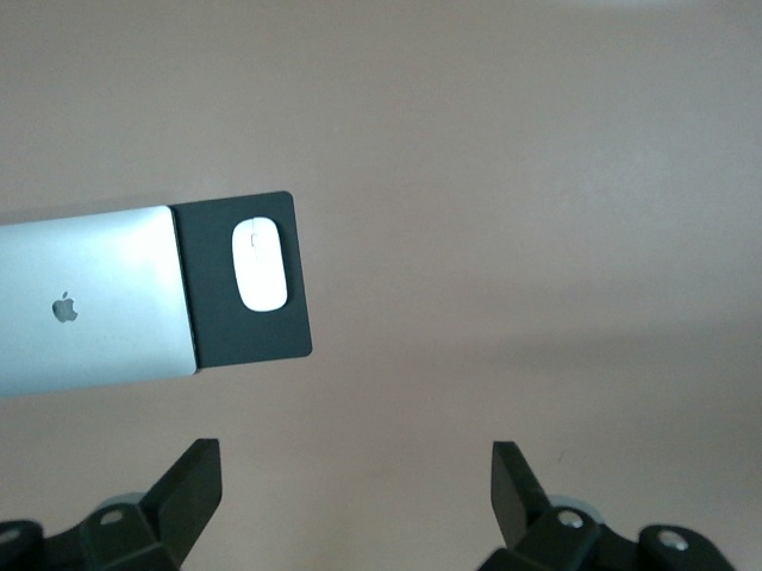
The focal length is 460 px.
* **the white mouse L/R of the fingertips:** Left.
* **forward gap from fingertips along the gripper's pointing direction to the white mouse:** 0.40 meters.
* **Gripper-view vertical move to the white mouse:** Up.
